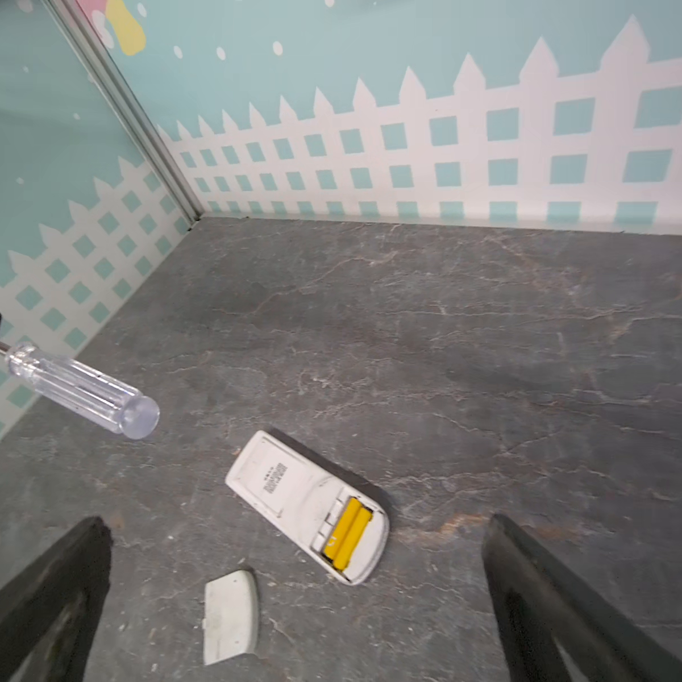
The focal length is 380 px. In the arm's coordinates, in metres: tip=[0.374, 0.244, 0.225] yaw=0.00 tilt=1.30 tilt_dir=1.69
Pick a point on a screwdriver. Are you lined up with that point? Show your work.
Screwdriver: at (73, 385)
Going straight down, the gripper lands at: (426, 666)
Offset right in the image ≈ -0.089 m
Offset up in the image ≈ 0.063 m
Image right, in the arm's axes = (cos(yaw), sin(yaw)) = (cos(0.00), sin(0.00)) = (1.000, 0.000)
Image up, in the arm's axes = (-sin(yaw), cos(yaw)) = (0.000, 1.000)
Move = offset right · image right + offset up · image up = -0.089 · (1.000, 0.000) + 0.063 · (0.000, 1.000) = (-0.089, 0.063) m
New position = tip + move = (0.374, 0.244) + (-0.089, 0.063) = (0.285, 0.307) m
Length of the move = √((-0.089)² + 0.063²) = 0.109 m
Lined up (within 0.02 m)? 0.109 ≥ 0.02, so no
